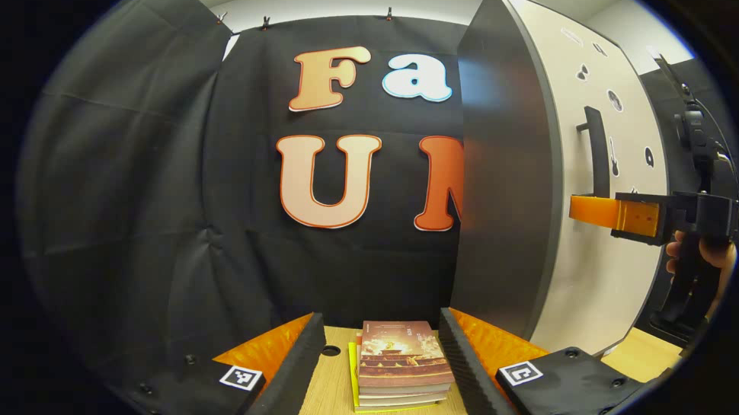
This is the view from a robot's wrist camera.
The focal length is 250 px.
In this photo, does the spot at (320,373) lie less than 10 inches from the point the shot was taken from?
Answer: No
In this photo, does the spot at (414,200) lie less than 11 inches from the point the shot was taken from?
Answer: No
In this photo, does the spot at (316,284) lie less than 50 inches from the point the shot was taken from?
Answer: Yes
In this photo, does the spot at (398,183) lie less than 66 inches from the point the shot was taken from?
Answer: Yes
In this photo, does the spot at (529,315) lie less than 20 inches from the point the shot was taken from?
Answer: Yes
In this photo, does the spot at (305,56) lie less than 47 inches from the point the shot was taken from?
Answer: Yes
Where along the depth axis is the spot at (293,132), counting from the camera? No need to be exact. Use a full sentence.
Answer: The picture puts the spot at (293,132) at a depth of 28 inches.
